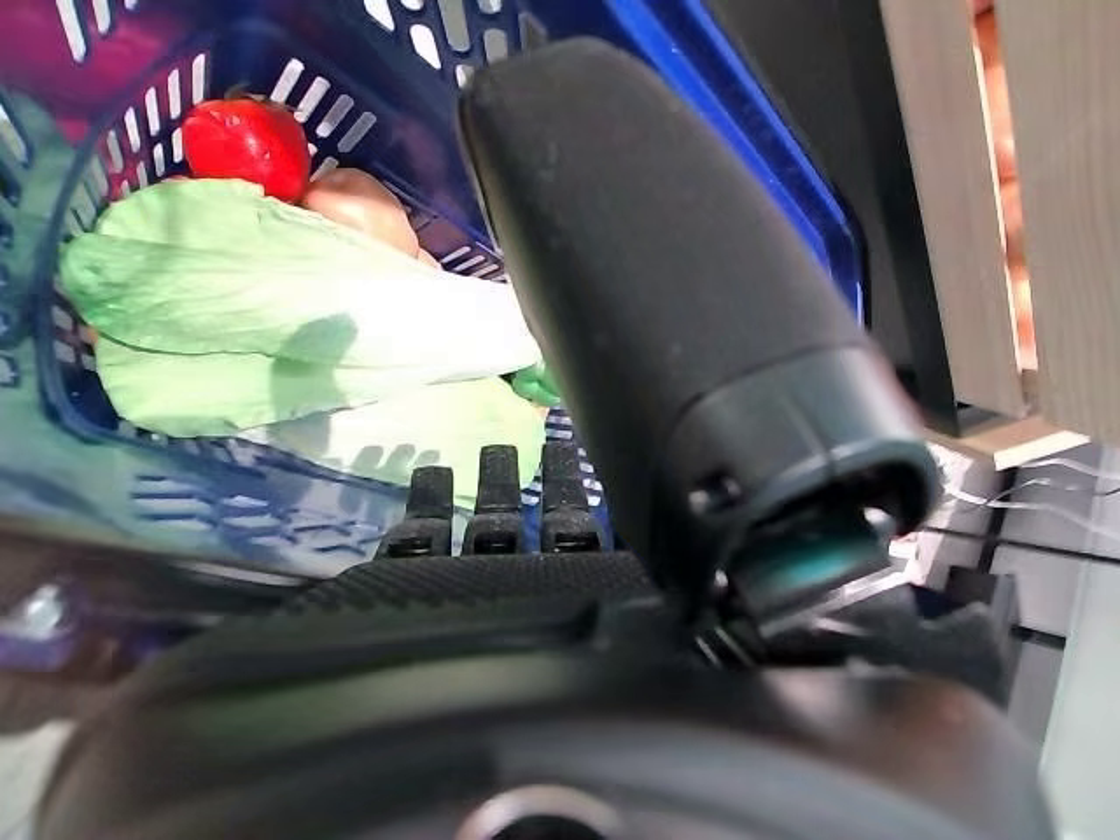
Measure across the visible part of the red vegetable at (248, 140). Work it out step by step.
Actual span ≈ 4.4 cm
Edge pixels: (239, 177), (260, 99)
Span in pixels = sqrt((260 - 239)^2 + (177 - 99)^2) = 81 px
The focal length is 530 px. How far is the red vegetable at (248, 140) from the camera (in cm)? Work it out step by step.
Distance from the camera = focal length * actual span / span in pixels = 530 * 4.4 / 81 = 28.8 cm
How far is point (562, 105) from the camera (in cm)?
7.7
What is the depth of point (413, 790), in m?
0.047
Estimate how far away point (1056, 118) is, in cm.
25.1
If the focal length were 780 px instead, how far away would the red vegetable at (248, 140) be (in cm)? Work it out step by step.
Distance from the camera = focal length * actual span / span in pixels = 780 * 4.4 / 81 = 42.4 cm
